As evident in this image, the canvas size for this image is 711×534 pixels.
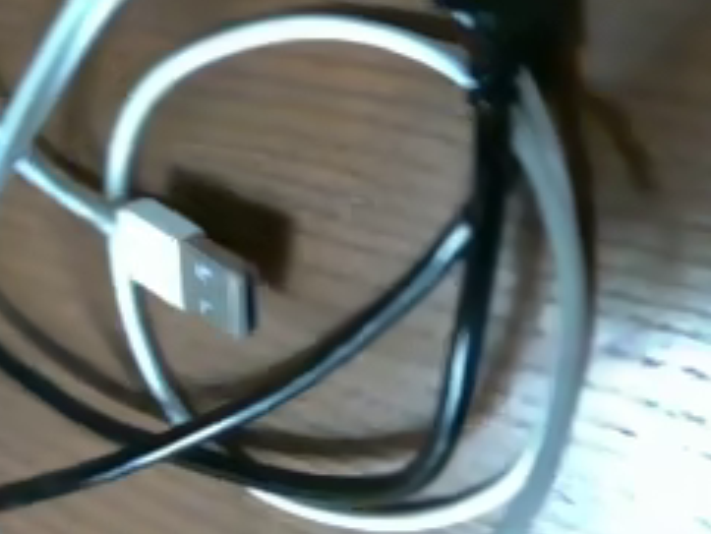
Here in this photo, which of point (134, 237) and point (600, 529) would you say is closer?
point (600, 529)

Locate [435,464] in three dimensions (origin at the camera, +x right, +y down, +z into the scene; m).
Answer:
(0.012, 0.029, 0.139)

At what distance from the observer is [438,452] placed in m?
0.138

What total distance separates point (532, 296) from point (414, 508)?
4.3cm

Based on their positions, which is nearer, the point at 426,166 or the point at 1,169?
the point at 426,166

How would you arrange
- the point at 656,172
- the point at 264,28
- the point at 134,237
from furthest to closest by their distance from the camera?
1. the point at 134,237
2. the point at 264,28
3. the point at 656,172

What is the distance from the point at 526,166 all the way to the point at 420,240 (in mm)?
21

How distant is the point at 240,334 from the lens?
15.2 centimetres

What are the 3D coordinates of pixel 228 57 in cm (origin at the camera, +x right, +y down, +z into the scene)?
(-1.8, -3.0, 14.2)

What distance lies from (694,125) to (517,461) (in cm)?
5.4

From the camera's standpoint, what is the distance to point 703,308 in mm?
113

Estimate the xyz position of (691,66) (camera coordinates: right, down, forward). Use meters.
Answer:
(0.038, -0.023, 0.105)

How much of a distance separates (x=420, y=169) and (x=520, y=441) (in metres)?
0.041

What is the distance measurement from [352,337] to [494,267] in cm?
2.6

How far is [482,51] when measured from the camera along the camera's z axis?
0.362ft

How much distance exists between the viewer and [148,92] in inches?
5.91

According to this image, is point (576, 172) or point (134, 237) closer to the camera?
point (576, 172)

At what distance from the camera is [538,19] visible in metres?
0.108

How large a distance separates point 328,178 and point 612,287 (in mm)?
44

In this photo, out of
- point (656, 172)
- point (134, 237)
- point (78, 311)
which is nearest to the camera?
point (656, 172)

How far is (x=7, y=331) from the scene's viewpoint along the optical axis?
0.194m

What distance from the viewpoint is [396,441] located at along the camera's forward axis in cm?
14.6

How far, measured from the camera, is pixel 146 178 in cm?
15.9
